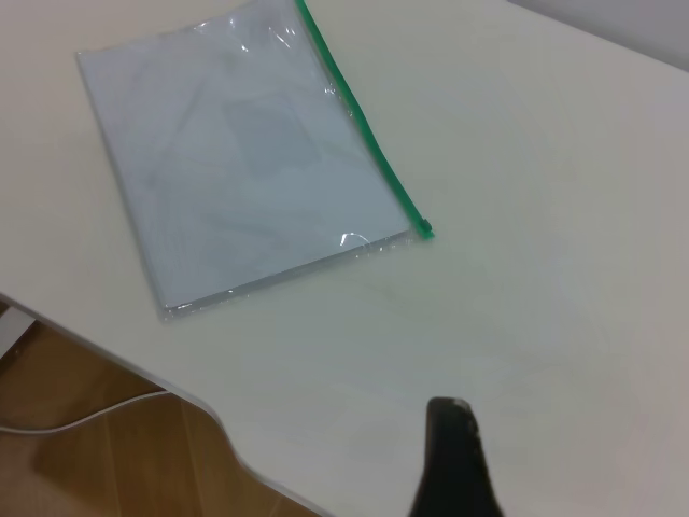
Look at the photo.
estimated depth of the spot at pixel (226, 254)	53.5 cm
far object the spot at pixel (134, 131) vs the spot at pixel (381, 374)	the spot at pixel (134, 131)
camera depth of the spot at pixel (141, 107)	60.9 cm
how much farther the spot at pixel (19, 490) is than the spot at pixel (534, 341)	67.7 cm
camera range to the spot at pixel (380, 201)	57.5 cm
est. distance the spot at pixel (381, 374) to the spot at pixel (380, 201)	16.0 cm
